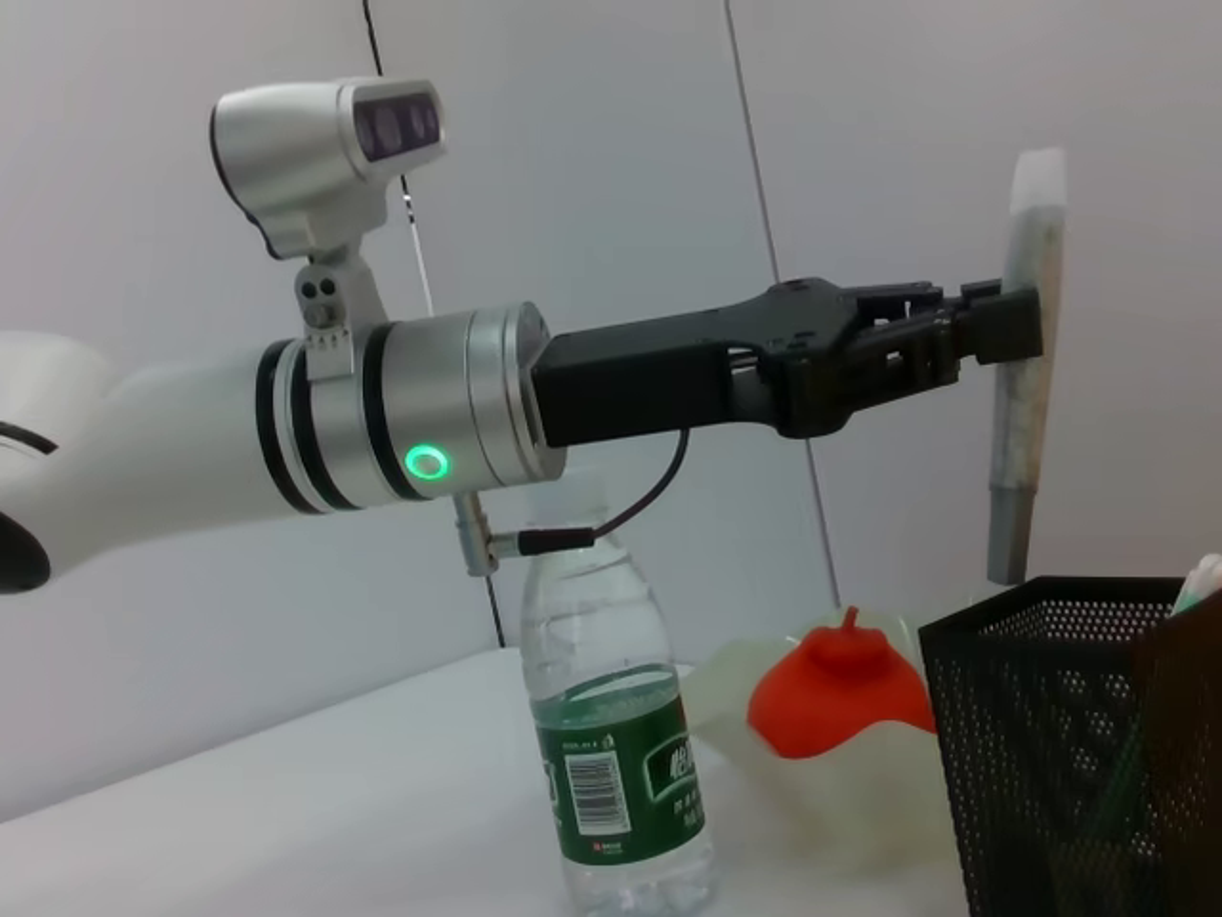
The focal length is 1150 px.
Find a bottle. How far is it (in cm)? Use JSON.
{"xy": [600, 673], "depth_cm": 43.9}
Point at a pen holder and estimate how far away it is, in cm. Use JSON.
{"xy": [1075, 696], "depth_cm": 33.0}
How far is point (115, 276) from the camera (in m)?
0.84
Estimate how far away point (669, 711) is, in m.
0.45
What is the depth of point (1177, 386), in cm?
51.9
